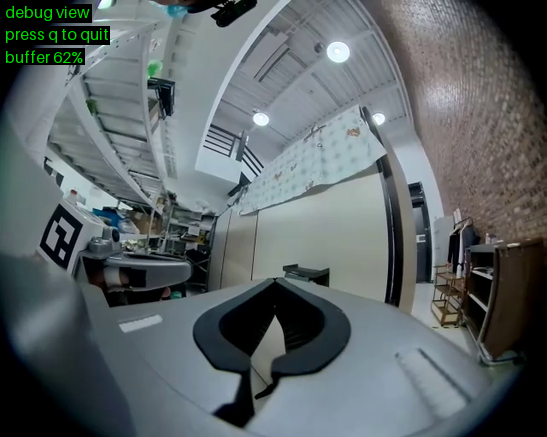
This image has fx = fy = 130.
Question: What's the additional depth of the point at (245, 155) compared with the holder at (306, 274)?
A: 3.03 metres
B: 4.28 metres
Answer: A

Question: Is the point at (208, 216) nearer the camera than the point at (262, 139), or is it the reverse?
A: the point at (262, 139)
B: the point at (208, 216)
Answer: B

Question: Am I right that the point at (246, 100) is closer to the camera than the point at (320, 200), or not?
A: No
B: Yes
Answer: A

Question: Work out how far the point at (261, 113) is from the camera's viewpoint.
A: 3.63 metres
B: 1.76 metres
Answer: A

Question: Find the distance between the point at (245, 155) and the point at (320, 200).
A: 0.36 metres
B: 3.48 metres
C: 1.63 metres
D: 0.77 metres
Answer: B

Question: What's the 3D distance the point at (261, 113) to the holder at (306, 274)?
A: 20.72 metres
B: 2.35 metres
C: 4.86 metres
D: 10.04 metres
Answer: C

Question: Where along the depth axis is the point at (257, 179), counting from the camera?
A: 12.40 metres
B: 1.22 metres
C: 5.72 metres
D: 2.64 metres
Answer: B

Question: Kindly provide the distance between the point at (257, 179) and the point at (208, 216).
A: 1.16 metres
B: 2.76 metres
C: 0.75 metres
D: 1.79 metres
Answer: B

